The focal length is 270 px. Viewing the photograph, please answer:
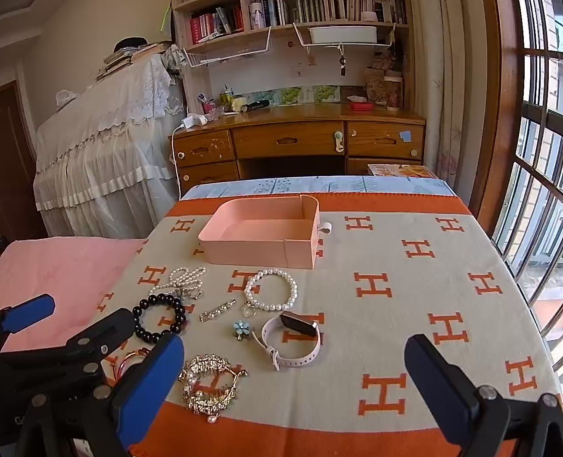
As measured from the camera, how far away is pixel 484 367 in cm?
19.0

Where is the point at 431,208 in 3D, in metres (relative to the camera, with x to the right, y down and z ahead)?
(0.293, -0.046, 0.459)

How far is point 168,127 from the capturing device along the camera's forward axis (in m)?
1.285

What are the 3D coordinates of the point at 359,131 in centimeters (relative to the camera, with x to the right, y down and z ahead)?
(31.1, -40.6, 100.1)

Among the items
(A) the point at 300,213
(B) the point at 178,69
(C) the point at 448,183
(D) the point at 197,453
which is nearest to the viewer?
(D) the point at 197,453

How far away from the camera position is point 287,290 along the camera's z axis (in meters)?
0.337

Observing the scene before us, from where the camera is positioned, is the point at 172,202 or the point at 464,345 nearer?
the point at 464,345

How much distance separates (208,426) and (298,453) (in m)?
0.091

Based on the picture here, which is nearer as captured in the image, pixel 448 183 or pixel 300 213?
pixel 300 213

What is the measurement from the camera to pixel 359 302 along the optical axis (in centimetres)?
30.3

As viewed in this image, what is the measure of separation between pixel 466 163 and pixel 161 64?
5.034 feet

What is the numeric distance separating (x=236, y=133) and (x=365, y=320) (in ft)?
3.408

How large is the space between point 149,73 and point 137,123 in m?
0.289

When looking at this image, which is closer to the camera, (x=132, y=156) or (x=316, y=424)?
(x=316, y=424)

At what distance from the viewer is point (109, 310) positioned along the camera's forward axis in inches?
13.50

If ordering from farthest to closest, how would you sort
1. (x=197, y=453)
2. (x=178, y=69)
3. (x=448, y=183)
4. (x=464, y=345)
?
(x=178, y=69), (x=448, y=183), (x=464, y=345), (x=197, y=453)

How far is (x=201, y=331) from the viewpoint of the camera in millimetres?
297

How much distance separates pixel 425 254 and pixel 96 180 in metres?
1.652

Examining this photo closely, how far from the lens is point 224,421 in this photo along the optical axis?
0.198 metres

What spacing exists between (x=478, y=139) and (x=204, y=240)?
3.140ft

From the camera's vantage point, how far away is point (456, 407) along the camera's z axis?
54 mm

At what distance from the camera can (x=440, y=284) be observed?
302 mm

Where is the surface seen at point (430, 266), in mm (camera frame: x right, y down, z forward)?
(215, 50, 334)
